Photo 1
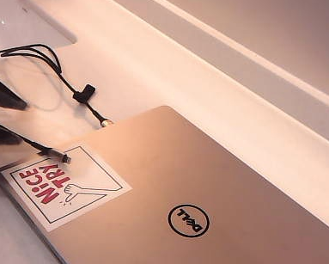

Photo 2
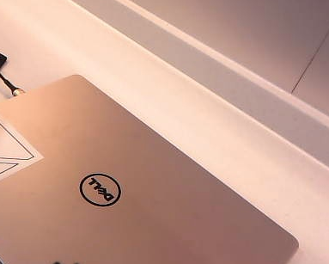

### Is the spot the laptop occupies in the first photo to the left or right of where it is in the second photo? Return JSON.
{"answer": "right"}

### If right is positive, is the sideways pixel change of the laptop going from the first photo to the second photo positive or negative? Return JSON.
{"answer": "negative"}

